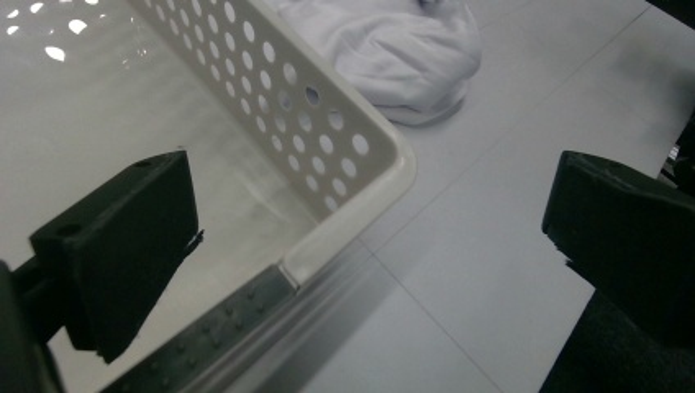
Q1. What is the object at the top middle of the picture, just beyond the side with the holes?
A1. It is a crumpled piece of white fabric.

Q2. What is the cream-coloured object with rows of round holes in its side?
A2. It is a plastic basket.

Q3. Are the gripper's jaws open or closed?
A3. Open

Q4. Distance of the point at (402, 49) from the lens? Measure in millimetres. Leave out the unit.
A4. 234

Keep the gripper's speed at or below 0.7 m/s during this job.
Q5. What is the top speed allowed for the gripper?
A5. The top speed allowed is 0.7 m/s.

